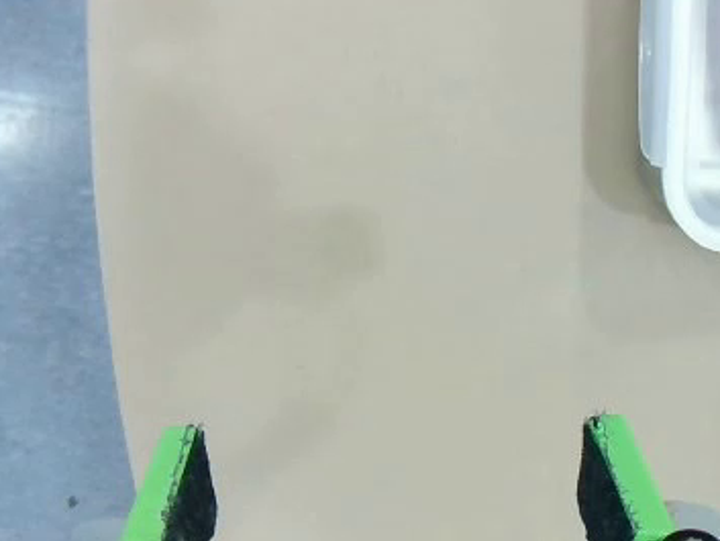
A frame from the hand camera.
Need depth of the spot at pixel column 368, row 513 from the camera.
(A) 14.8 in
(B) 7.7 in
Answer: (A) 14.8 in
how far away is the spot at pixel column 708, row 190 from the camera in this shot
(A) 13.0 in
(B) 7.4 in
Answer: (A) 13.0 in
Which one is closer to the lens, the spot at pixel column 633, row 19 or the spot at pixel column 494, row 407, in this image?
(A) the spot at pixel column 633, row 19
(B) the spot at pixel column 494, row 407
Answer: (A) the spot at pixel column 633, row 19
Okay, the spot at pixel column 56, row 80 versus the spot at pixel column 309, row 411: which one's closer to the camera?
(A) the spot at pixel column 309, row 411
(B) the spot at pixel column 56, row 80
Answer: (A) the spot at pixel column 309, row 411
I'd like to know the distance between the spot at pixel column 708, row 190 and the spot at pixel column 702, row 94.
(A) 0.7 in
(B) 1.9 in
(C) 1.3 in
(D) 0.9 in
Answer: (B) 1.9 in
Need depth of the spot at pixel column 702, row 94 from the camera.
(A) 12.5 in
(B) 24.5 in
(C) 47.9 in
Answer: (A) 12.5 in
